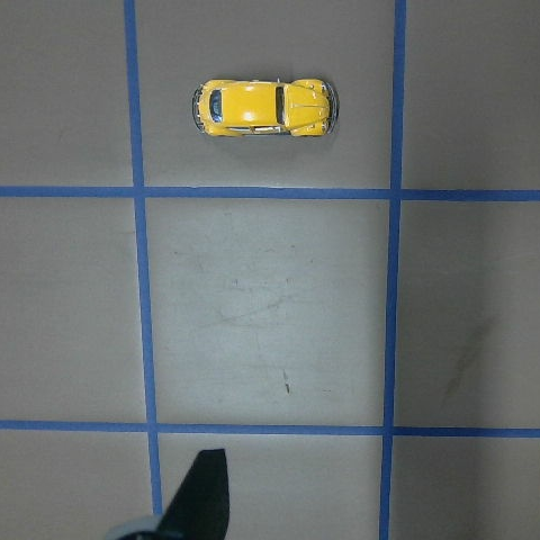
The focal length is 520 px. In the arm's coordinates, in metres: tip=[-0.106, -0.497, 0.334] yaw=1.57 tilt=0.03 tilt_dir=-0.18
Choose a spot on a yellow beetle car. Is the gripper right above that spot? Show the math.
Yellow beetle car: at (228, 107)
Where the gripper would land: (360, 280)
Gap right in the picture: about -0.109 m
Gap up in the picture: about 0.156 m
Picture right, in the arm's axes = (cos(yaw), sin(yaw)) = (cos(1.57), sin(1.57)) = (0.001, 1.000)
Picture up, in the arm's axes = (-sin(yaw), cos(yaw)) = (-1.000, 0.001)
Move = gap right * picture right + gap up * picture up = -0.109 * (0.001, 1.000) + 0.156 * (-1.000, 0.001) = (-0.156, -0.109) m
Target = tip + move = (-0.106, -0.497) + (-0.156, -0.109) = (-0.262, -0.606) m
Length of the move = sqrt((-0.156)^2 + (-0.109)^2) = 0.190 m
Lined up (within 0.02 m)? 0.190 >= 0.02, so no
